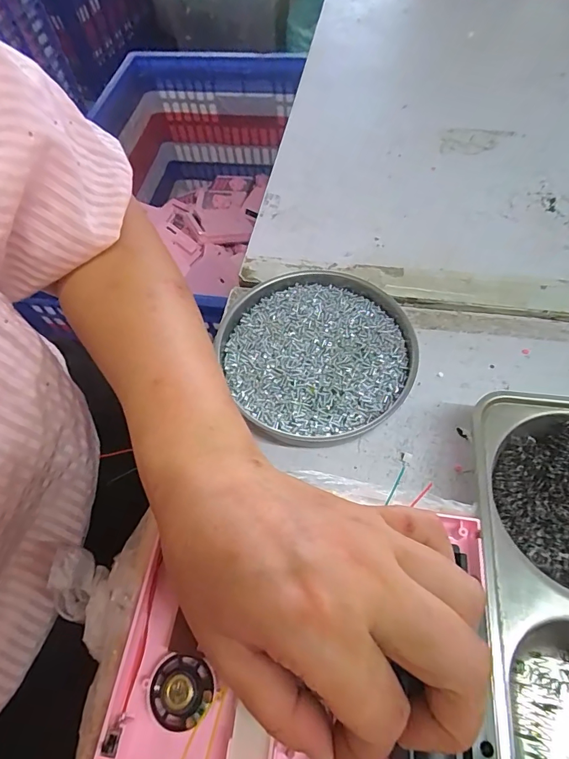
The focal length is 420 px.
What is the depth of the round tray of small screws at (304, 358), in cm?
30.4
